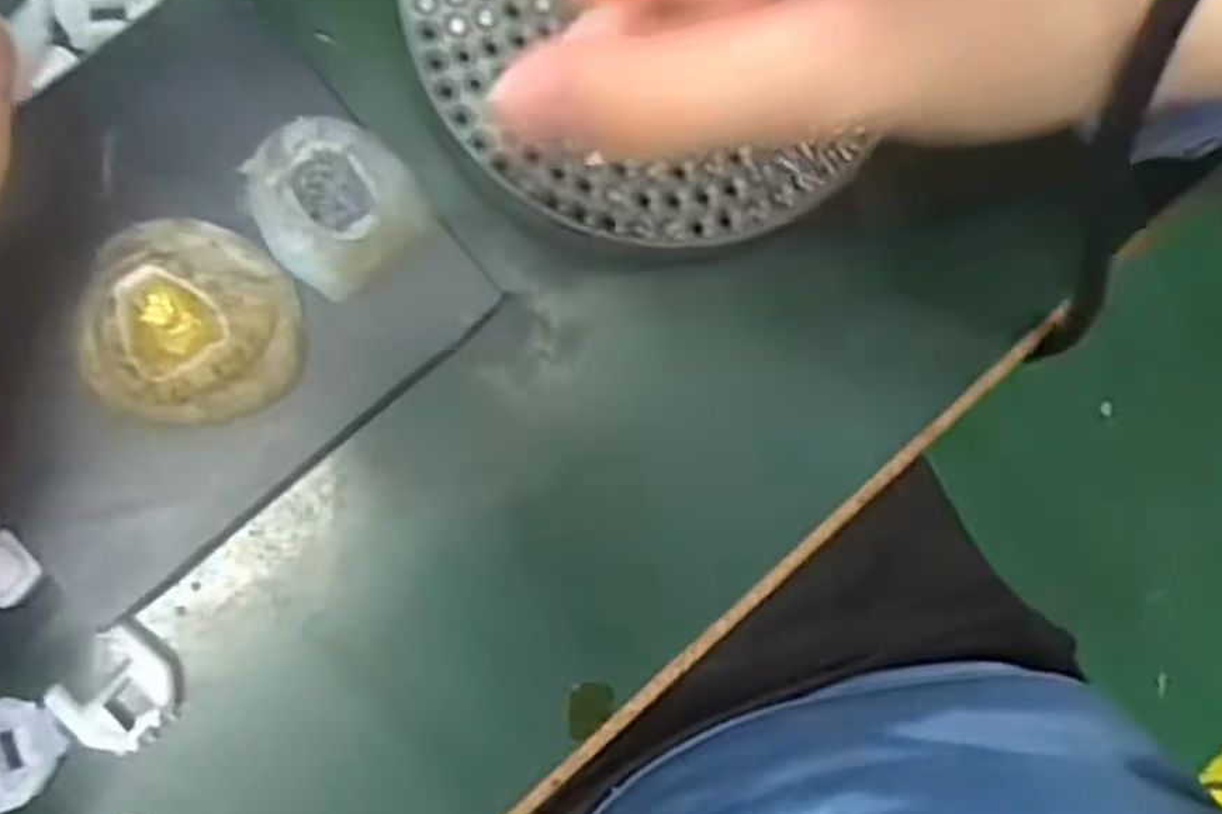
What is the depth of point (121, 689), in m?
0.222
